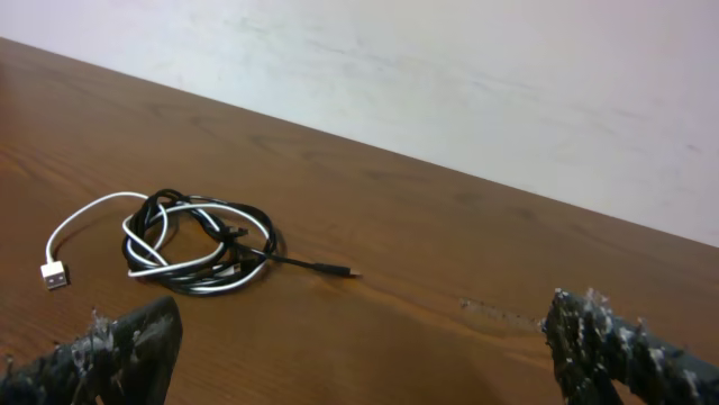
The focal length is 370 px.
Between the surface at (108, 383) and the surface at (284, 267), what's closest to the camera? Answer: the surface at (108, 383)
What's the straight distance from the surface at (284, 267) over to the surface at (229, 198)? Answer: 0.128m
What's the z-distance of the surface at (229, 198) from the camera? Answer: 0.423m
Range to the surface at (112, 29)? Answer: 0.661m
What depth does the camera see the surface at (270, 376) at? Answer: 0.254m
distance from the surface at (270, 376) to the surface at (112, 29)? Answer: 0.709m
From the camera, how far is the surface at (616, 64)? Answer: 0.458m
